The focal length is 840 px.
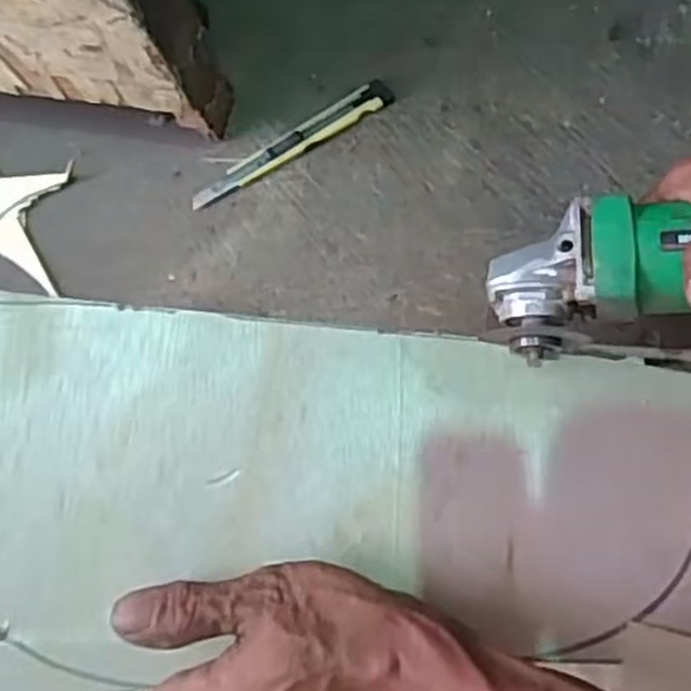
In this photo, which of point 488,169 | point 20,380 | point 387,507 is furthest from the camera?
point 488,169

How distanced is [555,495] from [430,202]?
219 mm

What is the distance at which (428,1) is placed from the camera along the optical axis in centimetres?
62.4

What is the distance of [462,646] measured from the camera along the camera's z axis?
38.0cm

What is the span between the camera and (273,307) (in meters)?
0.581

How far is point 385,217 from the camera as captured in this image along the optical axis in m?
0.587

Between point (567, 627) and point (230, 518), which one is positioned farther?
point (567, 627)

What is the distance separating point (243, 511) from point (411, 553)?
0.090m

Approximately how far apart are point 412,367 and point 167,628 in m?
0.167

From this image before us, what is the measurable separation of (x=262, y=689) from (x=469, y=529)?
13.7 centimetres

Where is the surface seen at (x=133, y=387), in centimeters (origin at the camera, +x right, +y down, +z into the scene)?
(-9.6, 1.6, 41.1)

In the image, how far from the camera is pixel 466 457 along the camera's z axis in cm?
46.9

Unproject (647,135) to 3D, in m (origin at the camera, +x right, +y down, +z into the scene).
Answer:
(0.224, -0.154, 0.585)

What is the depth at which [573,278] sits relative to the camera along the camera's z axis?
1.485ft

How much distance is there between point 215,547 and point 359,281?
0.222 meters

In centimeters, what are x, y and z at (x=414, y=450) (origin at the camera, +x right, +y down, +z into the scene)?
(3.8, 5.3, 46.0)

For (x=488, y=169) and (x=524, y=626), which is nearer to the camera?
(x=524, y=626)

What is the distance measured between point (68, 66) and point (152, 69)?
0.058m

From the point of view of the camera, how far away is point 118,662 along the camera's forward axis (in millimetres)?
400

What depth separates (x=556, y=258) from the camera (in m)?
0.450

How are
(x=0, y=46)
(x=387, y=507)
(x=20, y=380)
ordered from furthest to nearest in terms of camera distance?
(x=0, y=46), (x=387, y=507), (x=20, y=380)

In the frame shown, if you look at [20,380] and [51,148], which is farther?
[51,148]

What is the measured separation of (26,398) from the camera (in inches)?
15.68
